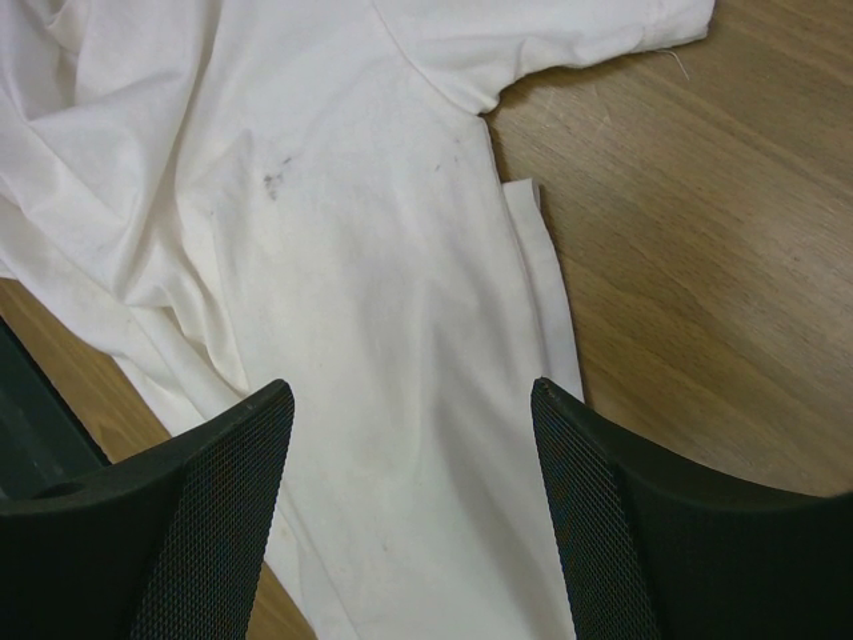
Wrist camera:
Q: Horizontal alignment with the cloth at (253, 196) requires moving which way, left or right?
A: Left!
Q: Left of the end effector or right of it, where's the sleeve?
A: Right, that's it.
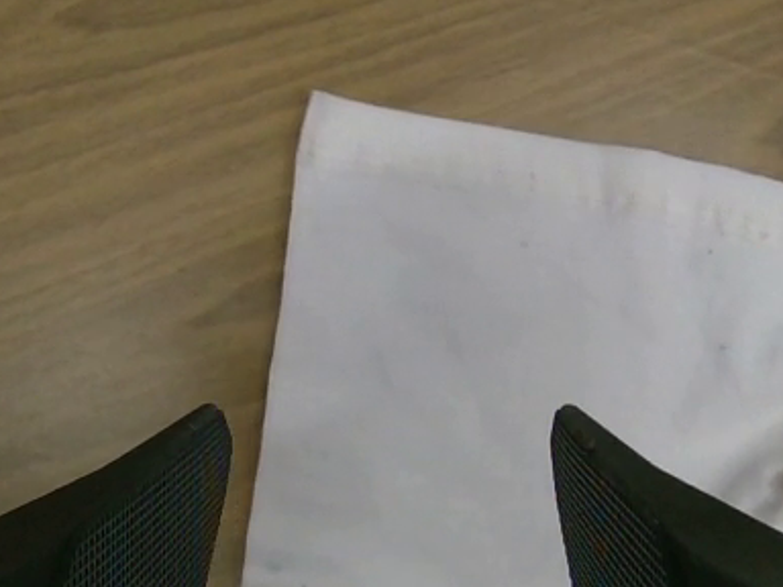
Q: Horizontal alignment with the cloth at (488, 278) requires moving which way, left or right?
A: Right!
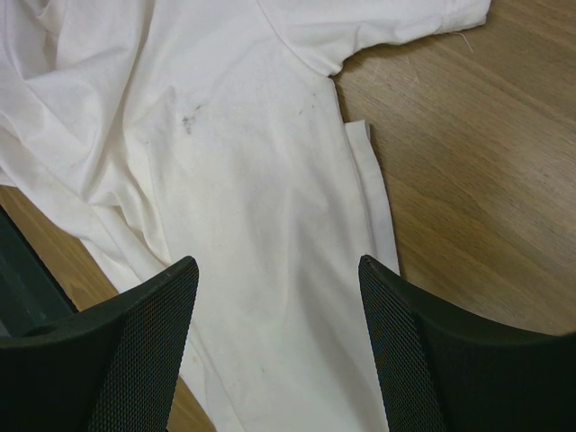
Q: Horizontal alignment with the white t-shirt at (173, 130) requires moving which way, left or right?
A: Left!
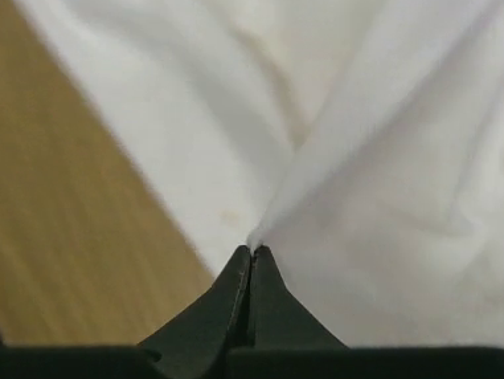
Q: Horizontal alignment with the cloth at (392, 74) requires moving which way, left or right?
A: Right!
